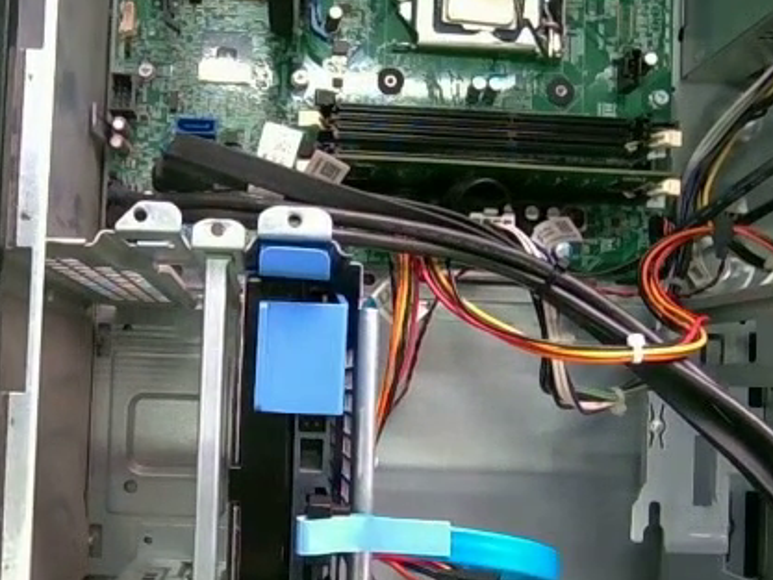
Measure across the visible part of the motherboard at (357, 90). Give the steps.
Actual size ≈ 24.4 cm
Edge pixels: (112, 90), (671, 90)
Size in pixels = 671 - 112 = 559 px
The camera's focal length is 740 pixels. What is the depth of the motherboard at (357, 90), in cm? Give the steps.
Depth = focal length * actual size / size in pixels = 740 * 24.4 / 559 = 32.3 cm
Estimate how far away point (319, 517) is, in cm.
17.3
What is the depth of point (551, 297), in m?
0.257
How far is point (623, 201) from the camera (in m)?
0.315
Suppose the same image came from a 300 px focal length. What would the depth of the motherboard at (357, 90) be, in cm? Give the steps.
Depth = focal length * actual size / size in pixels = 300 * 24.4 / 559 = 13.1 cm
